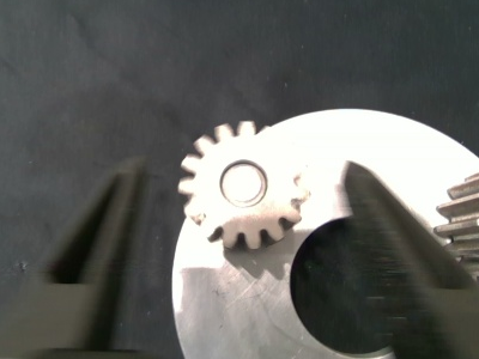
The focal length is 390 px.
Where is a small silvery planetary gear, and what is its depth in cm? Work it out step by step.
Pixel: (246, 194)
Endpoints: (204, 136), (271, 241)
Span in the image = sqrt((271 - 204)^2 + (241 - 136)^2) = 125 px
Physical span ≈ 3.7 cm
Depth = focal length * physical span / span in the image = 390 * 3.7 / 125 = 11.5 cm
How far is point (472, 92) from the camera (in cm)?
16.9
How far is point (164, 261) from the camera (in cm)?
15.9
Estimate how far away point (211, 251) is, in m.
0.15
